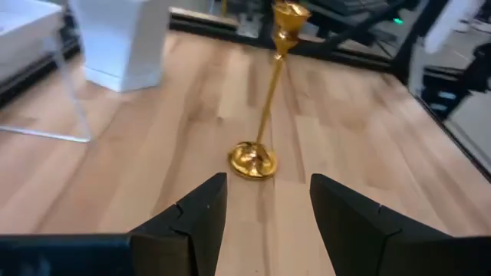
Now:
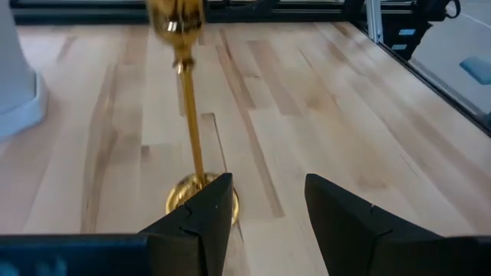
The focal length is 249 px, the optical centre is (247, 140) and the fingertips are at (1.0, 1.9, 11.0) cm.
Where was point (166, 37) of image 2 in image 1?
[276, 40]
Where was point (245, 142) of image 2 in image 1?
[288, 134]
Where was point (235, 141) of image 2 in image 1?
[281, 131]
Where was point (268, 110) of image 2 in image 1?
[310, 118]
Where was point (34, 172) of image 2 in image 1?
[148, 116]
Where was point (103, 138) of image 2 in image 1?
[194, 105]
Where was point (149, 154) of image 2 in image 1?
[223, 123]
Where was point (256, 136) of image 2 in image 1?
[297, 132]
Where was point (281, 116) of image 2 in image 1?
[319, 125]
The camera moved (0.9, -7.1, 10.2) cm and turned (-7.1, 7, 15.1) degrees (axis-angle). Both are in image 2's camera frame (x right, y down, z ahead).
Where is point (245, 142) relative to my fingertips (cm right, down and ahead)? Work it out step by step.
In image 1: (288, 134)
Lens distortion: small
With the camera's turn undone = (288, 134) rotated by (7.1, -7, -15.1) degrees = (251, 97)
Parallax in y = 97 − 142 = -45 px
Pixels from centre = 97 − 140 = -43 px
Depth = (focal length × move down − pixels from centre × move ahead) / parallax = (249 × (-7.1) − (-43) × 10.2) / (-45) = (-1767.9 − (-438.6)) / (-45) = -1329.3 / (-45) = 29.5 cm
Right of the camera = (x − centre x) × depth / focal length = (245 − 247) × 29.5 / 249 = -0.2 cm
Down from the camera = (y − centre y) × depth / focal length = (142 − 140) × 29.5 / 249 = 0.2 cm
From the fingertips = (right, down, depth) − fingertips = (-0.2, 0.2, 29.5) − (1.0, 1.9, 11.0) = (-1.2, -1.7, 18.5) cm
If I closed now, would that point be between the fingertips? no
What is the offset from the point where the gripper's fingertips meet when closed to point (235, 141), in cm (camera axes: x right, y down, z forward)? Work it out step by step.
In image 1: (281, 131)
Lens distortion: small
With the camera's turn undone = (281, 131) rotated by (7.1, -7, -15.1) degrees = (243, 96)
Parallax in y = 96 − 141 = -45 px
Pixels from centre = 96 − 140 = -44 px
Depth = (focal length × move down − pixels from centre × move ahead) / parallax = (249 × (-7.1) − (-44) × 10.2) / (-45) = (-1767.9 − (-448.8)) / (-45) = -1319.1 / (-45) = 29.3 cm
Right of the camera = (x − centre x) × depth / focal length = (235 − 247) × 29.3 / 249 = -1.4 cm
Down from the camera = (y − centre y) × depth / focal length = (141 − 140) × 29.3 / 249 = 0.1 cm
From the fingertips = (right, down, depth) − fingertips = (-1.4, 0.1, 29.3) − (1.0, 1.9, 11.0) = (-2.4, -1.8, 18.3) cm
If I closed now, would that point be between the fingertips? no
